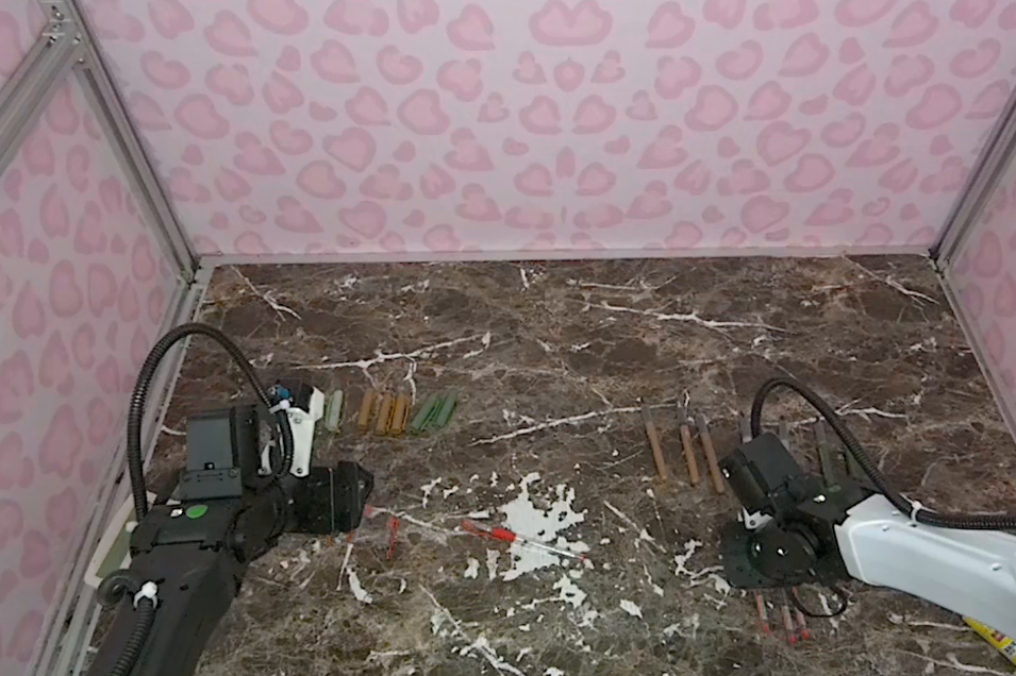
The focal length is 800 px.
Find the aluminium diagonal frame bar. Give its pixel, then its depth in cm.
(50, 48), 90.7 cm
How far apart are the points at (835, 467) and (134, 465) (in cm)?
79.2
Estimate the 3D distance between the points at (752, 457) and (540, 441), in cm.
34.9
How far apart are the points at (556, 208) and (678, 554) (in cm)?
54.1
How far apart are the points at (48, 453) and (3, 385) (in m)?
0.122
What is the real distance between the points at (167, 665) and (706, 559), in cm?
61.2
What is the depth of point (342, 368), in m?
1.106
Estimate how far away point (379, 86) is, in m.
1.045
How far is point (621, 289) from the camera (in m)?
1.190
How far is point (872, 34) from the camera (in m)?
0.993
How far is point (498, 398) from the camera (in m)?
1.067
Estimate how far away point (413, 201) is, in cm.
119.0
